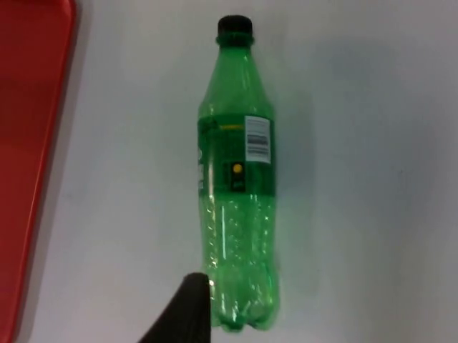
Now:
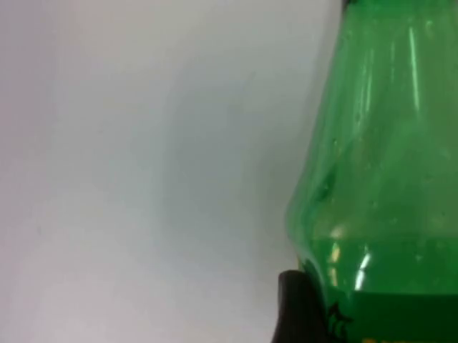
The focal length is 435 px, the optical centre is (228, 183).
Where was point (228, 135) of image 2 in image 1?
[191, 100]
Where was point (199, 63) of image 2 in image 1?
[181, 72]
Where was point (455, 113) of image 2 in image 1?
[273, 95]
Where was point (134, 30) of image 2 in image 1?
[156, 57]
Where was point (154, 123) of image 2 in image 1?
[161, 94]
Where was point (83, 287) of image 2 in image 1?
[123, 162]
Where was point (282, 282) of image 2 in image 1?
on the gripper
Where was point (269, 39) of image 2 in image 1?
[209, 65]
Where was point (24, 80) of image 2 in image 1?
[105, 74]
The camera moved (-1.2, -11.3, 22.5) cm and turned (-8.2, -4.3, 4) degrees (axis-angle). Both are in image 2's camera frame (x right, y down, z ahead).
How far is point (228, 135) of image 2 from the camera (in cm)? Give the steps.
In image 1: (191, 100)
Lens distortion: small
Without the rotation = (191, 100) rotated by (8.2, 4.3, -4) degrees = (215, 35)
Parallax in y = 35 - 135 = -100 px
Pixels from centre = 35 - 183 = -148 px
Depth = (focal length × move down - pixels from centre × move ahead) / parallax = (435 × (-11.3) - (-148) × 22.5) / (-100) = (-4915.5 - (-3330)) / (-100) = -1585.5 / (-100) = 15.9 cm
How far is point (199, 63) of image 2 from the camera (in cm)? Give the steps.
In image 1: (181, 72)
Lens distortion: small
Without the rotation = (181, 72) rotated by (8.2, 4.3, -4) degrees = (202, 6)
Parallax in y = 6 - 63 = -57 px
Pixels from centre = 6 - 183 = -177 px
Depth = (focal length × move down - pixels from centre × move ahead) / parallax = (435 × (-11.3) - (-177) × 22.5) / (-57) = (-4915.5 - (-3982.5)) / (-57) = -933 / (-57) = 16.4 cm
